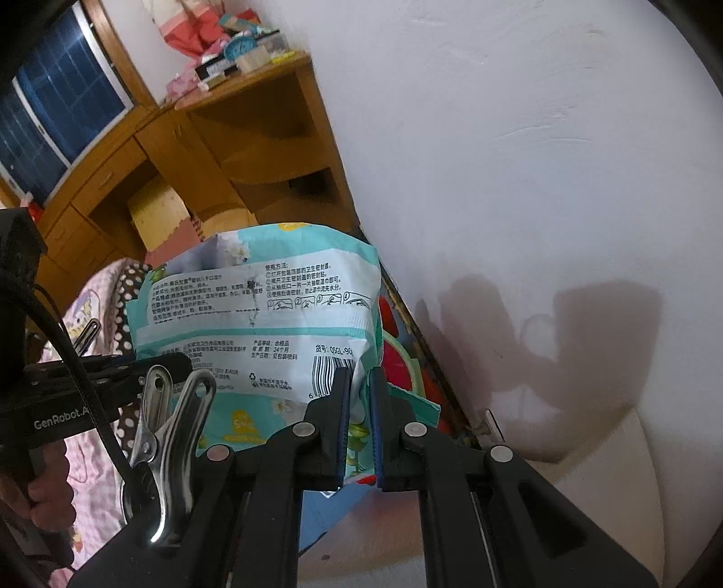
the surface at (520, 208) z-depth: 0.196 meters
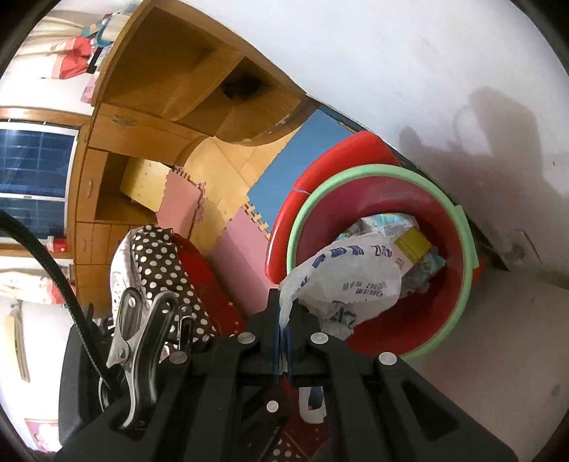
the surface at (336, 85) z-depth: 0.446 meters
